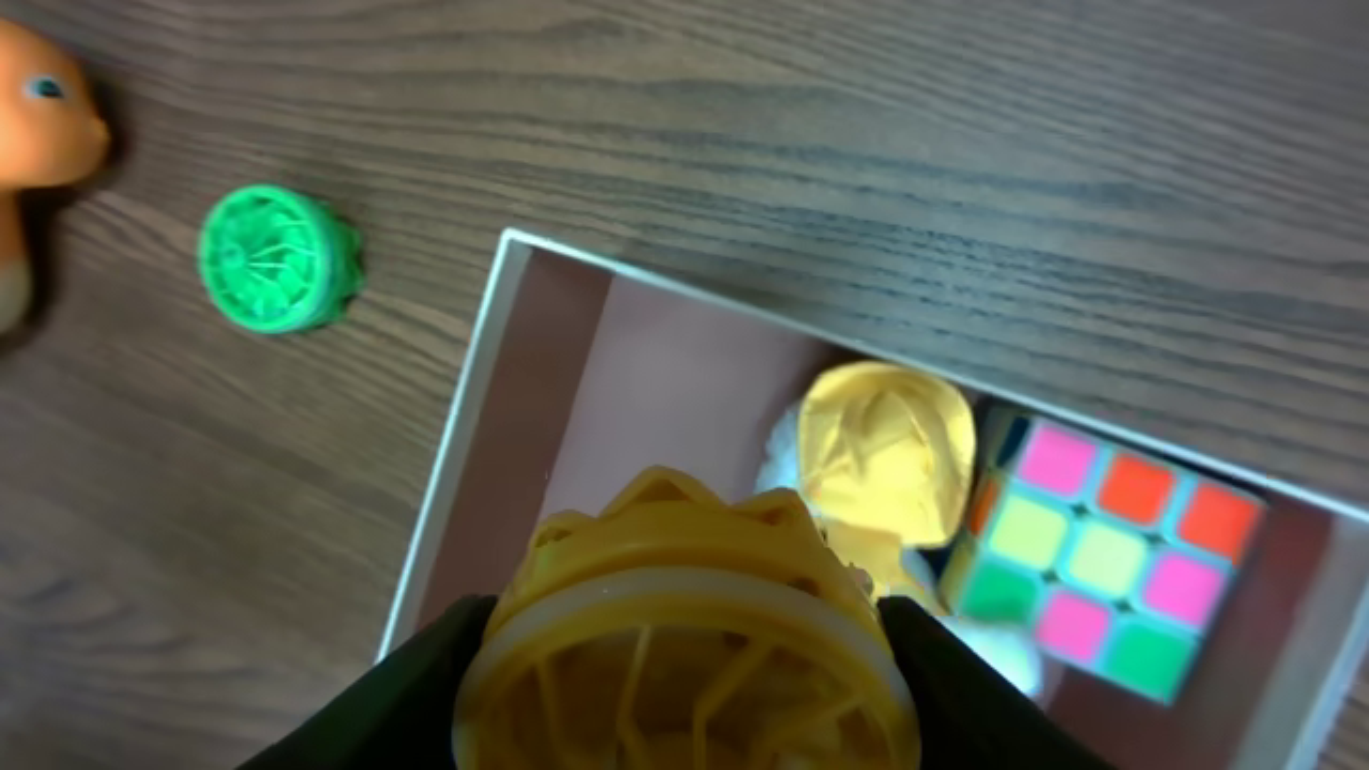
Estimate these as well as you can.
- If a detector's box slid from the round green plastic spoked toy @ x=279, y=249 onto the orange toy @ x=54, y=135 by mistake, did it slide right or left?
A. left
B. right
- A
- Would moving the gripper leftward in the image take it from the orange toy @ x=54, y=135 toward the round green plastic spoked toy @ x=279, y=249?
A. yes
B. no
- B
